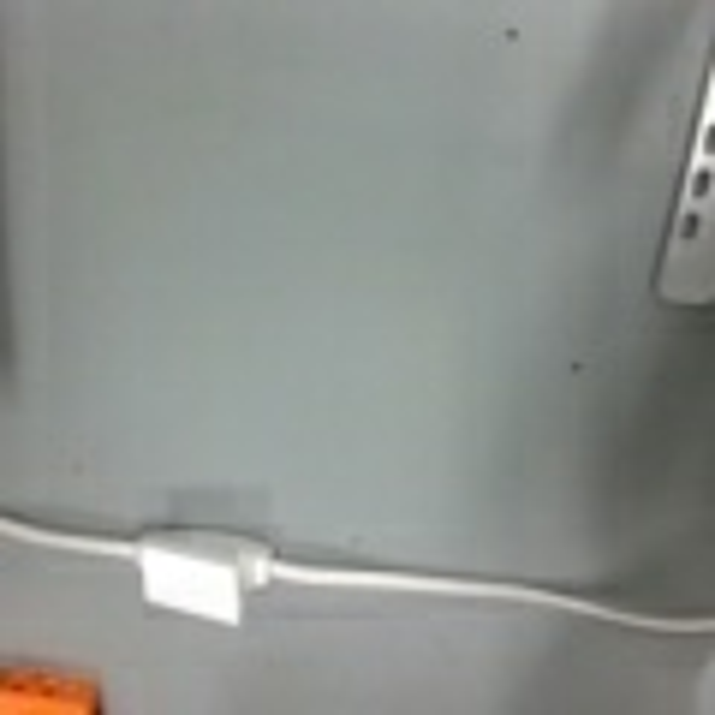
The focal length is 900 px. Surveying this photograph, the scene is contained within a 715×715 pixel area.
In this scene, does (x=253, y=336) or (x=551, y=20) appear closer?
(x=551, y=20)

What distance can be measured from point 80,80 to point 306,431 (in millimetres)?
154

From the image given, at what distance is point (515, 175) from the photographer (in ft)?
1.036

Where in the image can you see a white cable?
[449, 586]

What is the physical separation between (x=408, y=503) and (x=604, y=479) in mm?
81

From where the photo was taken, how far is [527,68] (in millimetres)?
299

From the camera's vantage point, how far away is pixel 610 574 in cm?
38.7

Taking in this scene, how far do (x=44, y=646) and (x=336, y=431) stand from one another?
0.189m

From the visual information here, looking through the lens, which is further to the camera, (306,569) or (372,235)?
(306,569)

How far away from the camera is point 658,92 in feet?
0.981

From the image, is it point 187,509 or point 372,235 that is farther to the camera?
point 187,509

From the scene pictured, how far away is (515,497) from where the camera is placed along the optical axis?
1.228 ft

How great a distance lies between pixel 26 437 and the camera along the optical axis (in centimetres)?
38.5

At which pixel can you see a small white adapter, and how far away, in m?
(193, 580), 0.384 m

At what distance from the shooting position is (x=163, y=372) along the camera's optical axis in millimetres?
364

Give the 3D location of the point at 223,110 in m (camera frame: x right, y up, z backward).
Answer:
(-0.057, 0.096, -0.315)

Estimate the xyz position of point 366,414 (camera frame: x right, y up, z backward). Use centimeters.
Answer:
(-0.8, -1.1, -36.4)

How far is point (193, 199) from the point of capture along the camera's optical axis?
0.330 metres

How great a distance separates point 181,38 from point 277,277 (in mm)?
87
